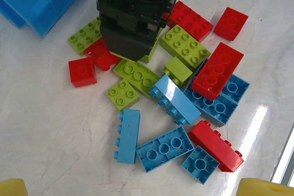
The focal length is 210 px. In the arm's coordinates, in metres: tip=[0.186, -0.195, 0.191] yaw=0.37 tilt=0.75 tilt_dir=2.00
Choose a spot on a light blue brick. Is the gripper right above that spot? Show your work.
Light blue brick: pixel (129, 135)
Going straight down, the gripper lands at: (139, 179)
Gap right in the picture ~ -0.011 m
Gap up in the picture ~ 0.050 m
Picture right, in the arm's axes = (cos(yaw), sin(yaw)) = (cos(0.37), sin(0.37)) = (0.932, 0.362)
Picture up, in the arm's axes = (-sin(yaw), cos(yaw)) = (-0.362, 0.932)
Move = gap right * picture right + gap up * picture up = -0.011 * (0.932, 0.362) + 0.050 * (-0.362, 0.932) = (-0.028, 0.043) m
Goal = tip + move = (0.186, -0.195) + (-0.028, 0.043) = (0.158, -0.152) m
Length of the move = sqrt((-0.028)**2 + 0.043**2) = 0.051 m
Lined up (within 0.02 m)? 0.051 >= 0.02, so no
